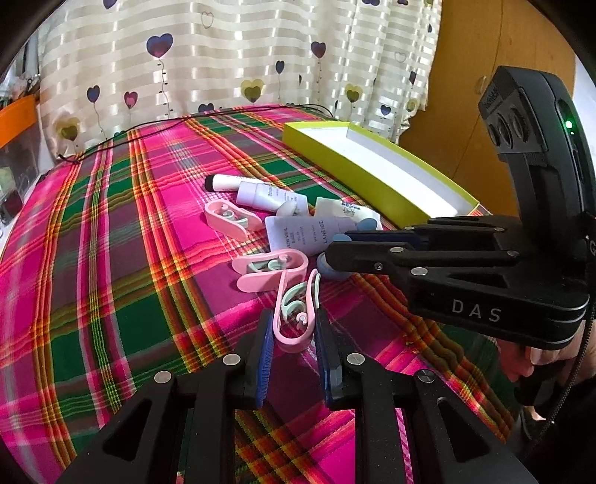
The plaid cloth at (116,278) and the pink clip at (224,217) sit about 10 cm from each other.
